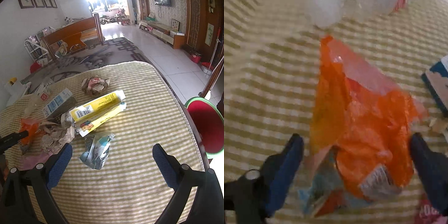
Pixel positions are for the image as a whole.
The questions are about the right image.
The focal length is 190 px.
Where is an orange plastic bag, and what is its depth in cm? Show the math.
Location: (358, 103)
Endpoints: (310, 124), (409, 136)
Apparent size = sqrt((409 - 310)^2 + (136 - 124)^2) = 100 px
True size: about 6.1 cm
Distance = focal length * true size / apparent size = 190 * 6.1 / 100 = 11.6 cm
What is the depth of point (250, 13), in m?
0.167
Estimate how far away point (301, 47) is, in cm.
16.9
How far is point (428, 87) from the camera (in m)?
0.190
